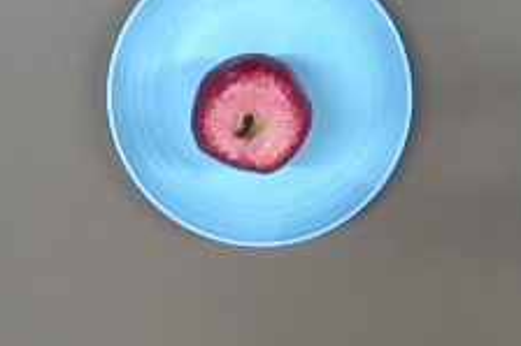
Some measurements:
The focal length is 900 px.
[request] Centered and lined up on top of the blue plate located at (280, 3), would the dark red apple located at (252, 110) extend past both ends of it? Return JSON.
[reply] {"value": "no"}
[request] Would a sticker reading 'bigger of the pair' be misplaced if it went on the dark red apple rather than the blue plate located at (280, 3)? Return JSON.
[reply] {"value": "yes"}
